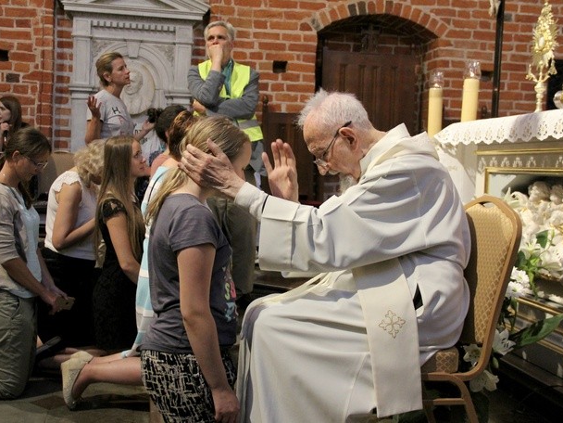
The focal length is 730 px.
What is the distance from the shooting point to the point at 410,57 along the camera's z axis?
7442 mm

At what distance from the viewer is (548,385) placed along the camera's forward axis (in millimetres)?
2962

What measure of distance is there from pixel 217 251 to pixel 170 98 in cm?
472

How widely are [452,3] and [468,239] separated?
528cm

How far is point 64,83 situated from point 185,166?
4.88 metres

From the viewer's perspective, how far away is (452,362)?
7.07 feet

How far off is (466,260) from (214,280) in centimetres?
77

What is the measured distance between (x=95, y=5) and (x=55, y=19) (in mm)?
401

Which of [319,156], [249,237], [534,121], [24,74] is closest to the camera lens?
[319,156]

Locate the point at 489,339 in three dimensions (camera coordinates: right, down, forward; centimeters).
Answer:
(62, 38, 217)

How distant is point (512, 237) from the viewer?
2.14 metres

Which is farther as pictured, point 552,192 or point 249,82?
point 249,82

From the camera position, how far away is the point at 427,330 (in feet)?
7.04

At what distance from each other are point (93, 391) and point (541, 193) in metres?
2.38

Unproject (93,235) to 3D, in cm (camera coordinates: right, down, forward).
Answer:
(-99, 12, 382)

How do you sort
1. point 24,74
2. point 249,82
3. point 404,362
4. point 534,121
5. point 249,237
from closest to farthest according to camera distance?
point 404,362 < point 534,121 < point 249,237 < point 249,82 < point 24,74

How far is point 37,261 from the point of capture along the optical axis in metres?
3.60

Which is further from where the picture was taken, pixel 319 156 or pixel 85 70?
pixel 85 70

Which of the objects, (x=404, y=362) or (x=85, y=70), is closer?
(x=404, y=362)

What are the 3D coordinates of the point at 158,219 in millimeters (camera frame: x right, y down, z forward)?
(-355, 23, 2107)

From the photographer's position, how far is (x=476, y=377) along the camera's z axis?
2275mm

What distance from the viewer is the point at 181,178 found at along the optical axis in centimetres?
220

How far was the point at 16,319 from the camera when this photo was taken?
3.45 m
